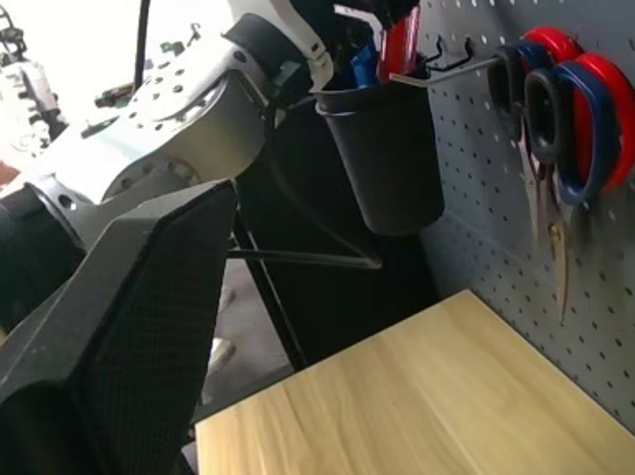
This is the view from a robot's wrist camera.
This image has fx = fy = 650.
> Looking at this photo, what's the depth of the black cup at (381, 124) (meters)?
0.410 m
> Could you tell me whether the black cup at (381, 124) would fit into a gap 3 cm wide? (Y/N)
N
